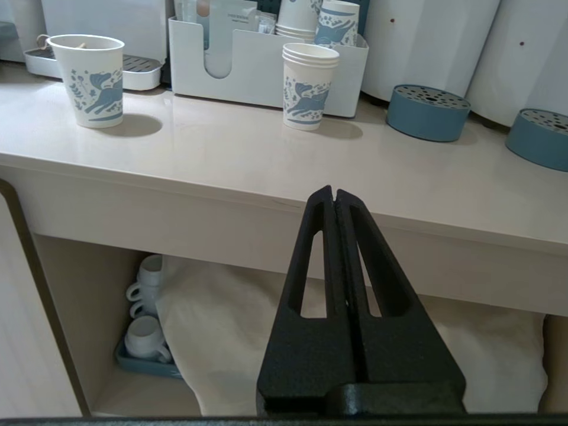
Q: Of point x=380, y=195 and point x=73, y=120, which sits deeper in the scene?
A: Point x=73, y=120.
Q: Report the depth value at point x=131, y=403.
A: Around 27.2 inches.
Q: What distance is point x=286, y=90 from the camera at?
A: Around 20.3 inches.
Q: In this picture, how far from the camera is point x=89, y=247?
A: Around 23.0 inches.
